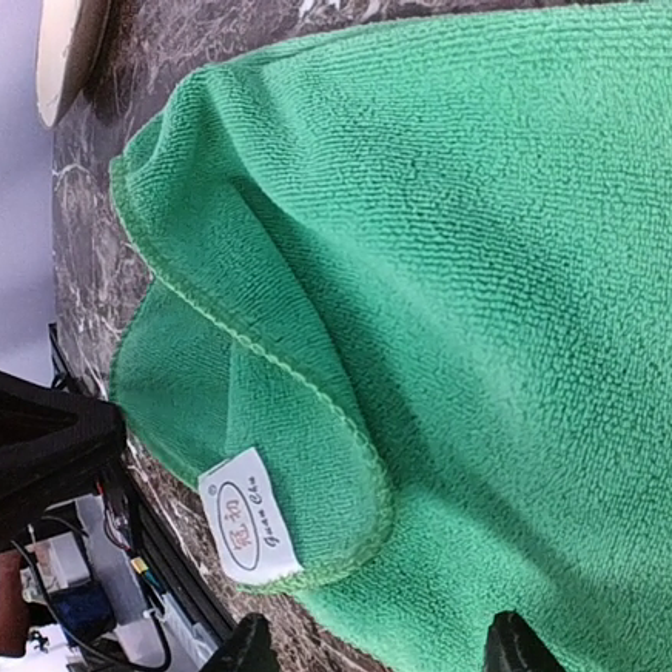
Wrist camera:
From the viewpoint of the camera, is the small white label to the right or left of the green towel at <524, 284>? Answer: left
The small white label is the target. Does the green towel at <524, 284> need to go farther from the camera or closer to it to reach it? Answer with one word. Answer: farther
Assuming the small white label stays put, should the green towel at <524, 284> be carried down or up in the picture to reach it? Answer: down
